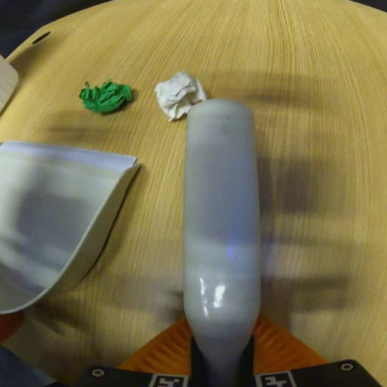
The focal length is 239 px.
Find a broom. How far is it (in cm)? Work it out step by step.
Pixel: (219, 215)
Edge pixels: (184, 283), (261, 284)
Span in pixels = sqrt((261 - 184)^2 + (284 - 283)^2) = 77 px
True span ≈ 3.5 cm
Distance = focal length * true span / span in pixels = 239 * 3.5 / 77 = 10.9 cm
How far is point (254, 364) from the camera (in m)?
0.08
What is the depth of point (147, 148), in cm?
17.6
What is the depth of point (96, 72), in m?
0.21
